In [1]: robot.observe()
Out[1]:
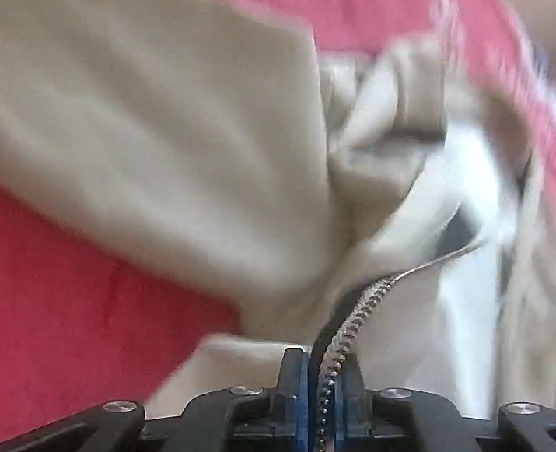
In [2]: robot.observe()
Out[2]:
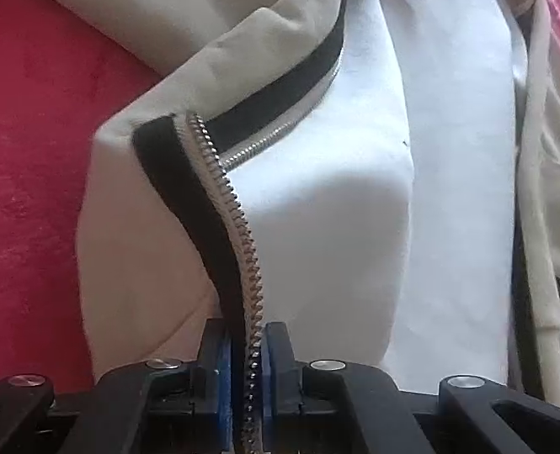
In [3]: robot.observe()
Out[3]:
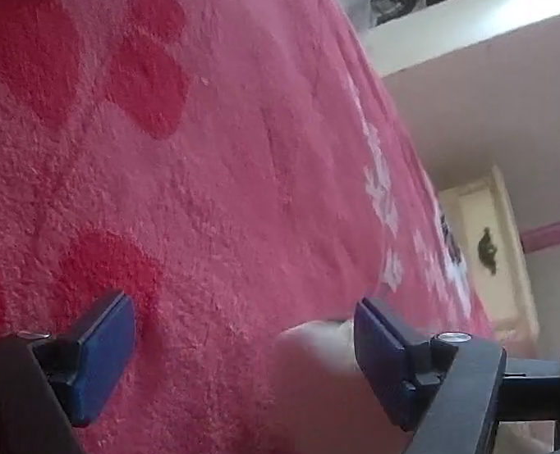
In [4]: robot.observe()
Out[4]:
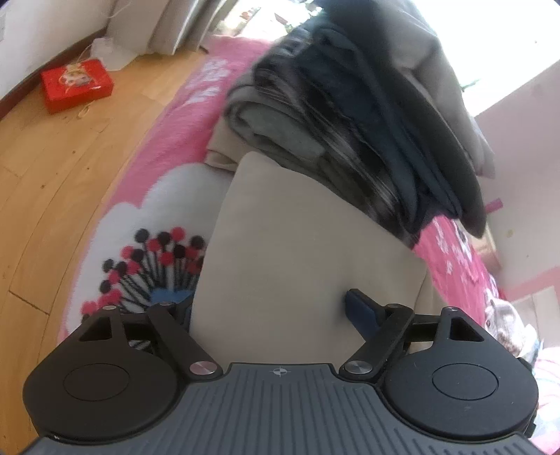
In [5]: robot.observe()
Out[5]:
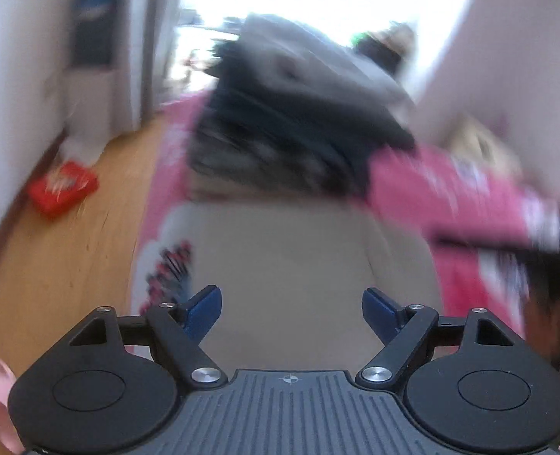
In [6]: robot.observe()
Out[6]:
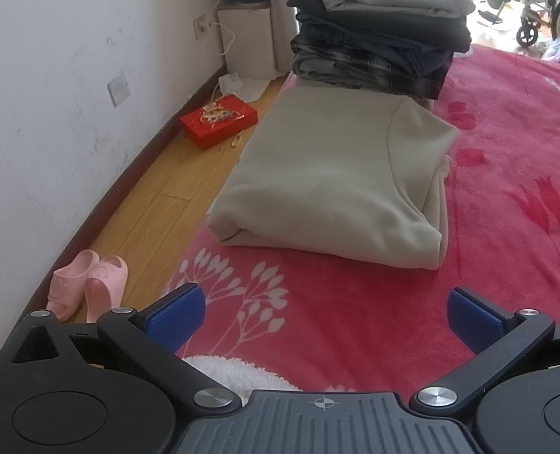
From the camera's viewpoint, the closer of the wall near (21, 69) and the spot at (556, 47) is the wall near (21, 69).
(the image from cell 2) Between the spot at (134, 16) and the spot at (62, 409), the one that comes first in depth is the spot at (62, 409).
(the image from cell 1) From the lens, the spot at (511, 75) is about 70.0 cm away.
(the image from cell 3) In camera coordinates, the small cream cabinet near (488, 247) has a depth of 155.3 cm.
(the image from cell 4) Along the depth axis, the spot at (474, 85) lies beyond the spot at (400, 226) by 102.8 cm.
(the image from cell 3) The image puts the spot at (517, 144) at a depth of 173.3 cm.
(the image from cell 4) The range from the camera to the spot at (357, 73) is 15.0 cm.
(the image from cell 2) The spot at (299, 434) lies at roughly 9.9 cm from the camera.
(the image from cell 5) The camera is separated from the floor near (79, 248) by 72.1 cm.
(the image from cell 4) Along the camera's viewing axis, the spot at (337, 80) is 15.9 cm out.
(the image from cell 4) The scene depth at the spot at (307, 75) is 16.5 cm.
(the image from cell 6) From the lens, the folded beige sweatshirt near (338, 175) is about 35.9 cm away.
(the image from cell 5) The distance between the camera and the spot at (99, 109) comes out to 96.3 cm.
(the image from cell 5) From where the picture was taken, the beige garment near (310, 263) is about 24.8 cm away.
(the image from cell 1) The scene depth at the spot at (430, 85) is 46.4 cm.
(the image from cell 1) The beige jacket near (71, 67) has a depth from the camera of 25.6 cm.
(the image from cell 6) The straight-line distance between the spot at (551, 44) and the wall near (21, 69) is 227.7 cm.
